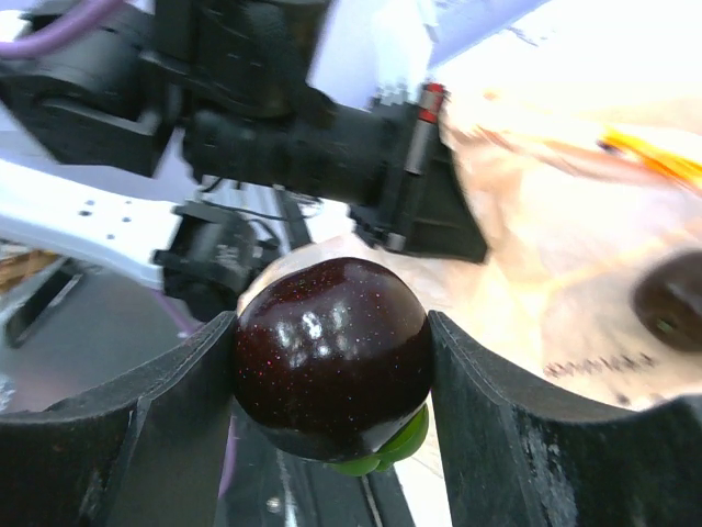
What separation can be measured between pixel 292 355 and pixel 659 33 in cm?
55.0

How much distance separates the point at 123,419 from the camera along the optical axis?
0.221ft

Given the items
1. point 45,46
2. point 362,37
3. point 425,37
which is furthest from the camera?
point 362,37

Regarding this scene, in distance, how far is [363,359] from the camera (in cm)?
11.3

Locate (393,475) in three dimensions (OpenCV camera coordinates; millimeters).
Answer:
(30, 163, 332)

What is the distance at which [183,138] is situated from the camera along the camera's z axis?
22.4cm

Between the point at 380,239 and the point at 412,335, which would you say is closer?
the point at 412,335

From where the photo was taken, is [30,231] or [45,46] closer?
[45,46]

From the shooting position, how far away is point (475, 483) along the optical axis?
0.287ft

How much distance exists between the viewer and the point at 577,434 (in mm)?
47

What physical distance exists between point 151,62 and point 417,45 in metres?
0.14

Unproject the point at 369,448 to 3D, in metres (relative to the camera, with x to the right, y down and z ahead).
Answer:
(0.004, 0.051, 0.121)

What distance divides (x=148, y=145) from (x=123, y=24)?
0.06 meters

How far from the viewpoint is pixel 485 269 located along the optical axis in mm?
318

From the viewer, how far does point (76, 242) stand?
330mm

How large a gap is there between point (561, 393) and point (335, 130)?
19.1cm

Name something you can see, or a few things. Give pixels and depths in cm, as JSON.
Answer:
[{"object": "glossy dark-purple plastic plum", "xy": [329, 357], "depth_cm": 11.1}]

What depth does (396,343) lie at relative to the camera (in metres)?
0.12
